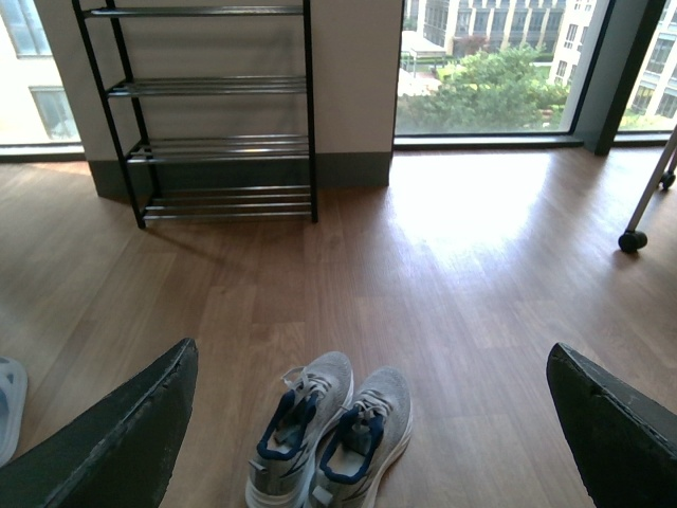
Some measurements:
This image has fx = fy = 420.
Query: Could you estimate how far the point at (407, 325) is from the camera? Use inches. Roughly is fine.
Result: ~33in.
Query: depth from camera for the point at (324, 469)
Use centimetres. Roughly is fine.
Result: ~53cm.
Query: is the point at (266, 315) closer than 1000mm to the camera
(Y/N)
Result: Y.
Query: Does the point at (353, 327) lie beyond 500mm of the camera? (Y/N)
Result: Y.
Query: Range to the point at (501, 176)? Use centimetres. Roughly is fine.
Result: ~151cm.
